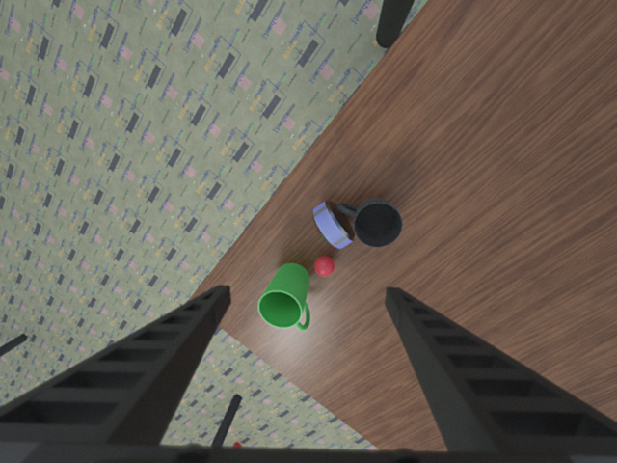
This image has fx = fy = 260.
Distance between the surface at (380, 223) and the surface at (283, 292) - 0.25 m
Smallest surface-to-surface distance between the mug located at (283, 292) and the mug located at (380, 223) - 0.14 m
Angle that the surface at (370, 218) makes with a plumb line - 90 deg
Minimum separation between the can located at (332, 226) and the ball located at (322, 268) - 0.04 m
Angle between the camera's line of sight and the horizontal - 67 deg
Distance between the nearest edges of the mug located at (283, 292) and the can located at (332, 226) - 0.10 m
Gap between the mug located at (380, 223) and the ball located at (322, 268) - 0.08 m
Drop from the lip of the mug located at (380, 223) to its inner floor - 0.06 m
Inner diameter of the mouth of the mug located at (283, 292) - 0.08 m
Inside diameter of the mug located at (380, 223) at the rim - 0.08 m
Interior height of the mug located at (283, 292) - 0.10 m
